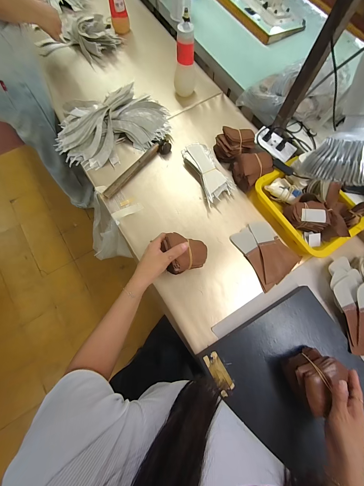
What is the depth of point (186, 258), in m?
0.432
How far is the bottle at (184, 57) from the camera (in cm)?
61.5
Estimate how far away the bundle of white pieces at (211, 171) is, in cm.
58.0
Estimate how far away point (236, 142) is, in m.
0.561
